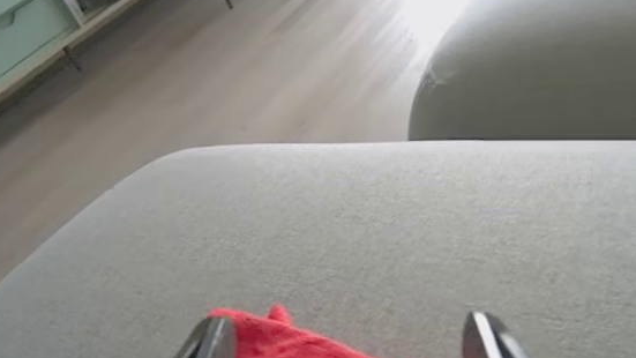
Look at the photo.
Tell which is farther away: the surface at (195, 214) or the surface at (414, 56). Reply in plain English. The surface at (414, 56), by depth.
Tell which is farther away: the surface at (459, 207) or the surface at (381, 59). Reply in plain English. The surface at (381, 59), by depth.
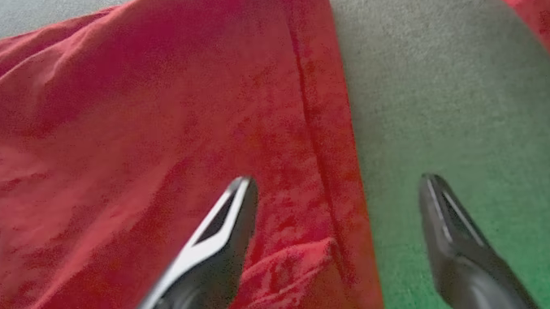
Tell which is farther away: the surface at (471, 138) or the surface at (235, 79). Reply in plain English. The surface at (235, 79), by depth.
Tell which is farther away: the surface at (370, 293) or the surface at (345, 67). Reply in plain English. The surface at (345, 67), by depth.
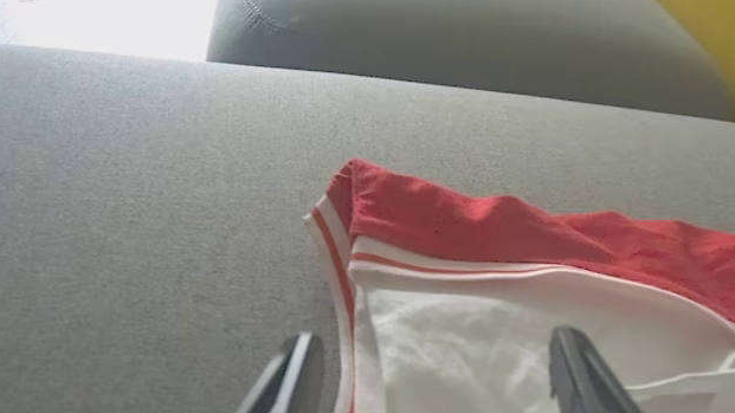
Tell which is farther away: the surface at (111, 394) or the surface at (620, 256). Reply in plain English. The surface at (620, 256), by depth.
Tell which is farther away: the surface at (294, 162) or the surface at (147, 37). Reply in plain English. The surface at (147, 37), by depth.
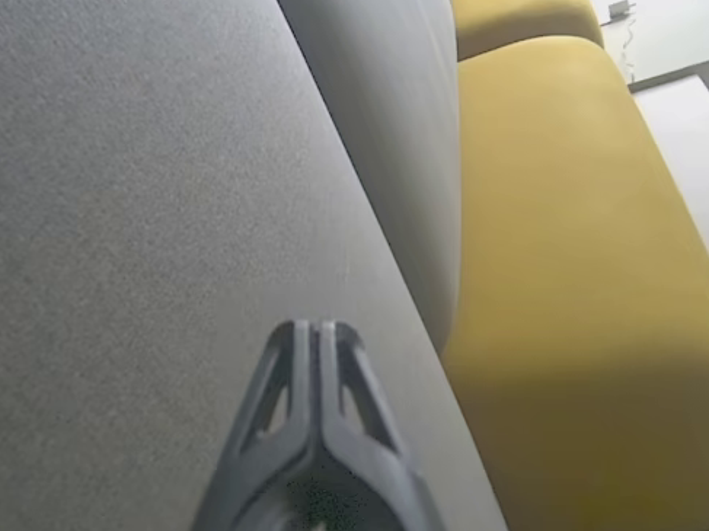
Tell which is farther away: the surface at (447, 392) or the surface at (695, 117). Reply in plain English. The surface at (695, 117), by depth.
Tell which is farther away: the surface at (706, 176) or the surface at (447, 111). Reply in plain English. The surface at (706, 176), by depth.
